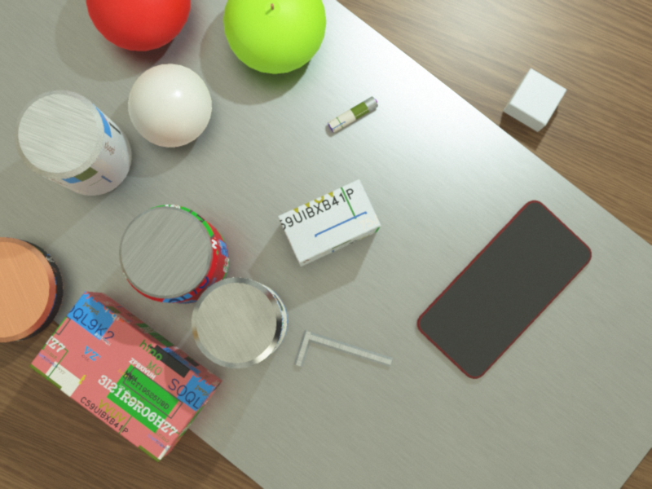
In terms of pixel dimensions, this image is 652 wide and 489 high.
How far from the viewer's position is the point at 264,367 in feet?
2.968

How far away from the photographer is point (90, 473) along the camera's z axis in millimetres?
902

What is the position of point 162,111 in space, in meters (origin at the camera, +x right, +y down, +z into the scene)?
(-0.128, -0.105, 0.852)

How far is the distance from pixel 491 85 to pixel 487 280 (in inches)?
6.55

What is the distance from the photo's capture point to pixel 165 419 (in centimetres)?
82.8

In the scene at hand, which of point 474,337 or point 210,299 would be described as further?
point 474,337

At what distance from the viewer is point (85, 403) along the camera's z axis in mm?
829

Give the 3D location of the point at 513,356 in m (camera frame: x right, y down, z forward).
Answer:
(0.156, 0.093, 0.905)

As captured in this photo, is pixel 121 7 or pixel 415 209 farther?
pixel 415 209

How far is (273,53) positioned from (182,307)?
22.4 cm

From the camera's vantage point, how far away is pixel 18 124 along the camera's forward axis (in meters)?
0.796

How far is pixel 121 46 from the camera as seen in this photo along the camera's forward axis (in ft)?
2.886

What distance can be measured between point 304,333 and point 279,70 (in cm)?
21.7

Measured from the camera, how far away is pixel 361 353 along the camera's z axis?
899 millimetres

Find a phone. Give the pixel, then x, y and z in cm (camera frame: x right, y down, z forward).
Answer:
[504, 289], at (14.8, 3.8, 90.1)

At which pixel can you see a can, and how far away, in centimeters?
(72, 143), 79.3 centimeters

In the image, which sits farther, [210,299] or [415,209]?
[415,209]

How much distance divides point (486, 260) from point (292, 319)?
169mm

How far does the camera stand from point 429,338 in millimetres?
898
